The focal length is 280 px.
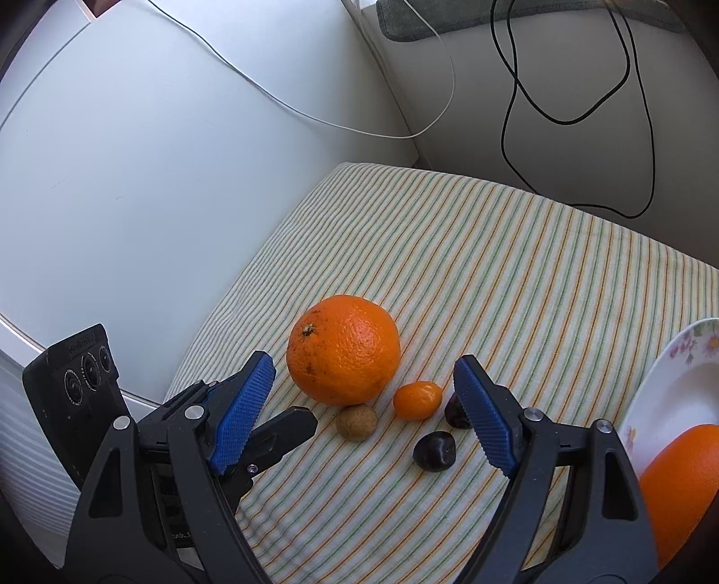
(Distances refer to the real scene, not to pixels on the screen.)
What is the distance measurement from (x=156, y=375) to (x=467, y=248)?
0.392 metres

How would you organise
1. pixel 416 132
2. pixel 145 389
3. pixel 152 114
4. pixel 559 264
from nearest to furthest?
1. pixel 559 264
2. pixel 152 114
3. pixel 145 389
4. pixel 416 132

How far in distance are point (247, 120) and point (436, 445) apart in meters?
0.355

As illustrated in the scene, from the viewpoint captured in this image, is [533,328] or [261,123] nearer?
[533,328]

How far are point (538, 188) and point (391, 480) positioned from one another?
0.439 metres

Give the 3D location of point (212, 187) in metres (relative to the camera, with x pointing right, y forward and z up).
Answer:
(-0.169, 0.268, 0.110)

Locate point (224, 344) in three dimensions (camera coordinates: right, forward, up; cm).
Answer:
(-14.6, 26.5, -6.4)

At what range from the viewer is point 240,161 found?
0.916 feet

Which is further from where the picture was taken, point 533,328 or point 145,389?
point 145,389

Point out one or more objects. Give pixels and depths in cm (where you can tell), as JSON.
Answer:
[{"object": "flowered plate", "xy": [674, 391]}, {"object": "small orange fruit", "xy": [418, 400], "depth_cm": 14.3}, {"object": "small brown fruit", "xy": [356, 421], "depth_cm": 15.1}, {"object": "striped cloth", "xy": [517, 252], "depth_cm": 17.6}]

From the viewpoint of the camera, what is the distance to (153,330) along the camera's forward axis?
264 millimetres

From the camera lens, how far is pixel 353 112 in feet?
1.175

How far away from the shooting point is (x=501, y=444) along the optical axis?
0.207ft

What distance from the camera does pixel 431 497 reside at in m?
0.120

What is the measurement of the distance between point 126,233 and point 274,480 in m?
0.277

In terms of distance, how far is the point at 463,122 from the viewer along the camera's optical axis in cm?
35.5

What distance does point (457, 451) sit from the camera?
13.1 cm

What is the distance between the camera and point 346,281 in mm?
236
